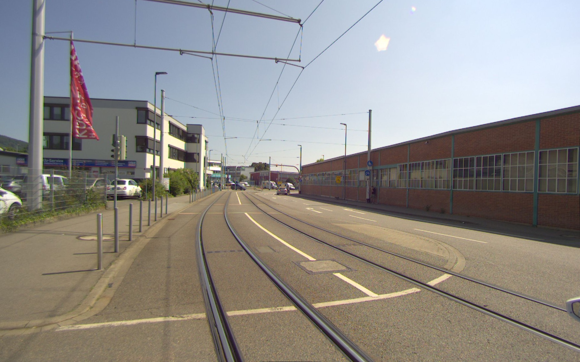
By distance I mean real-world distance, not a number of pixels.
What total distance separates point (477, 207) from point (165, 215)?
1701 centimetres

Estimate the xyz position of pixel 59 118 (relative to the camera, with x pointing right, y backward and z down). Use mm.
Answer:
(-28588, -36482, -7601)

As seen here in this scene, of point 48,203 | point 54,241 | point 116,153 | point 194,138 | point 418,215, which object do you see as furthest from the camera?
point 194,138

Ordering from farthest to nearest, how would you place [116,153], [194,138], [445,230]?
[194,138] > [116,153] > [445,230]

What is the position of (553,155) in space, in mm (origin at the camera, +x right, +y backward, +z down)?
(12177, -13844, -1255)

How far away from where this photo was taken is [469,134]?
18086 mm

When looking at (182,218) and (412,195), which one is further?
(412,195)

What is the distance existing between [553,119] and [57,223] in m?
20.1

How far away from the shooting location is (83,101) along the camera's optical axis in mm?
13879

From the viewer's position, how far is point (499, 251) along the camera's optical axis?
7540 millimetres

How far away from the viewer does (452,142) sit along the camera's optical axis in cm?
1925

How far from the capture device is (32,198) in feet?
29.6

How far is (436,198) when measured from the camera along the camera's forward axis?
20.6 metres

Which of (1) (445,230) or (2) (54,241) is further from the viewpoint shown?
(1) (445,230)

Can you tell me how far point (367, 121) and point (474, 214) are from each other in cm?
1539

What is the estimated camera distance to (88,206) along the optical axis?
12.4m

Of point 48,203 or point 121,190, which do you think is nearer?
point 48,203

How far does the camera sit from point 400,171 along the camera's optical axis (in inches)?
992

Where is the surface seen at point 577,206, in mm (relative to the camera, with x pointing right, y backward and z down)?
(12365, -12880, 984)

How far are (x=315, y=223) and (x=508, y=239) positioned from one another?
6.55 m

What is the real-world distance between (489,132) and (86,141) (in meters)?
41.8

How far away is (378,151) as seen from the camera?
29055mm

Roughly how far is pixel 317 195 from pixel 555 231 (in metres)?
29.5
